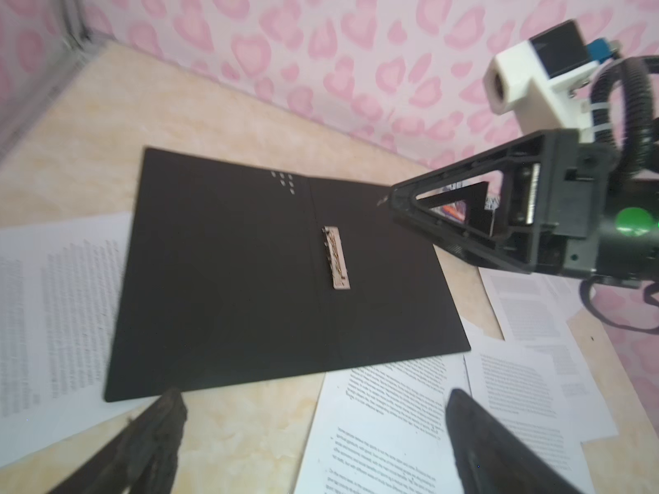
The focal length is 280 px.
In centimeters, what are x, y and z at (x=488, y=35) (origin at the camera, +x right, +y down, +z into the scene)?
(27.7, -34.7, 50.6)

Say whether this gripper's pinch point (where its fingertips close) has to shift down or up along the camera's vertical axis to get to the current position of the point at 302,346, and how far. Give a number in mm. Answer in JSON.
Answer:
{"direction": "down", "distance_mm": 66}

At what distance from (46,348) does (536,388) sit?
2.195 feet

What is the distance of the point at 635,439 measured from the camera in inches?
21.01

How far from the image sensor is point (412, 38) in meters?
0.503

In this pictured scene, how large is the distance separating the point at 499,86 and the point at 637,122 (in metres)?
0.080

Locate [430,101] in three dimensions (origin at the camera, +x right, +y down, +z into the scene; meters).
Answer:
(0.209, -0.284, 0.594)

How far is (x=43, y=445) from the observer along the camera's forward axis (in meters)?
0.214

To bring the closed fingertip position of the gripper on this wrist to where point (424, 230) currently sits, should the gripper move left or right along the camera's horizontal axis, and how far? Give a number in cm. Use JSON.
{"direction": "right", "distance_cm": 6.6}

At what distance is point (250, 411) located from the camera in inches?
11.42

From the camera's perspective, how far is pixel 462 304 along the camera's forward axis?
19.98 inches

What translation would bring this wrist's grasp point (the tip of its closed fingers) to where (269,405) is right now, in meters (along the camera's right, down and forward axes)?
(-0.060, 0.112, 0.207)

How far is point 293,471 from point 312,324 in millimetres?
146

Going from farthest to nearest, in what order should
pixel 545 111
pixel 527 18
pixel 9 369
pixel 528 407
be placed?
pixel 527 18
pixel 528 407
pixel 9 369
pixel 545 111

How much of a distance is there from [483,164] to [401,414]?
31.9cm

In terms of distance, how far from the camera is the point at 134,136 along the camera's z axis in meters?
0.382

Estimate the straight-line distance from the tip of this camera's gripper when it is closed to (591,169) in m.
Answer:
0.171

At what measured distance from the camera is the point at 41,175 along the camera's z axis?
12.04 inches

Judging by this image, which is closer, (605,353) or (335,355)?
(335,355)

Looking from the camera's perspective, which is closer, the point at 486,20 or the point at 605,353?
the point at 486,20

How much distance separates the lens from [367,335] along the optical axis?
15.41 inches

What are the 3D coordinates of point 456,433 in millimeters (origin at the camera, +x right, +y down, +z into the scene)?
(40, 55, 90)

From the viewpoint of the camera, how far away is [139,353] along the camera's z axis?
26.9cm

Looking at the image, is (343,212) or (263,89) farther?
(263,89)

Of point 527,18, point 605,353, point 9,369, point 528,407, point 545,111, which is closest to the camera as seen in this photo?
point 545,111

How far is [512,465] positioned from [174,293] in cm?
32.9

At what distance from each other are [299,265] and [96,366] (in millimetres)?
246
